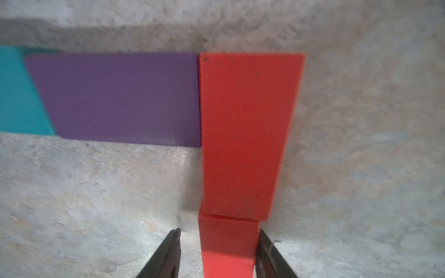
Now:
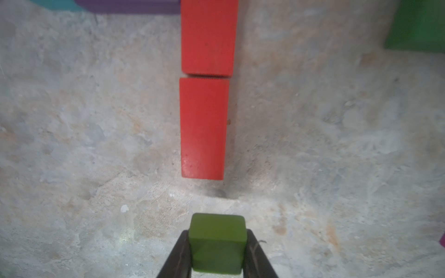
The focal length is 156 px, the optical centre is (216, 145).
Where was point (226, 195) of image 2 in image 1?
out of view
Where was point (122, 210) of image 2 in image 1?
out of view
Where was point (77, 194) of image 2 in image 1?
[98, 269]
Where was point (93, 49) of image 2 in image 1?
[94, 160]
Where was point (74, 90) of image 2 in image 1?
[78, 193]
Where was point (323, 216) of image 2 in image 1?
out of view
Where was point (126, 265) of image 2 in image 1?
out of view
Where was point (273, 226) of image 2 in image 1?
out of view
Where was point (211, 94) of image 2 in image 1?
[242, 236]
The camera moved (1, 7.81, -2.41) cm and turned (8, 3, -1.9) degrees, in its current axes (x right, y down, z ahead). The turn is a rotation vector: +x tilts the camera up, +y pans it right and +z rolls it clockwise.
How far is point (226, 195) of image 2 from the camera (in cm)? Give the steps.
Match in image 1: out of view, so can't triangulate
Estimated depth ≈ 12.8 cm
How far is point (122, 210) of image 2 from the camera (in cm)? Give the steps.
Match in image 1: out of view, so can't triangulate
Estimated depth ≈ 14.4 cm
